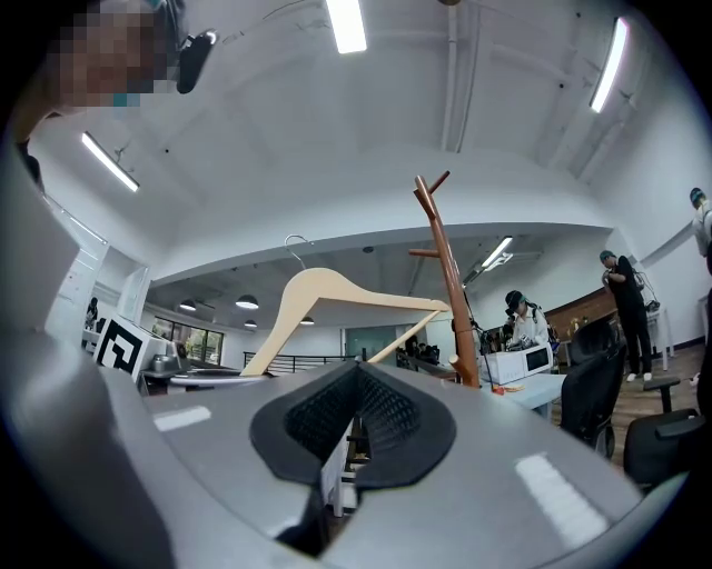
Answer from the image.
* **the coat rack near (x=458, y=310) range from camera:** 0.31 metres.
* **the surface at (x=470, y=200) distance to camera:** 1.38 metres.
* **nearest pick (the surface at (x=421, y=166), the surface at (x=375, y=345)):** The surface at (x=421, y=166).
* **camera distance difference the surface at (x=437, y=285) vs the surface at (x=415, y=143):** 3.76 metres.
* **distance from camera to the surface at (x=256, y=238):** 1.64 metres.
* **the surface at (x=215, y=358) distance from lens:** 5.41 metres.
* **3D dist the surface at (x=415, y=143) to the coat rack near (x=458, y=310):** 2.38 metres.
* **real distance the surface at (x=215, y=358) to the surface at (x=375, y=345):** 6.77 metres.
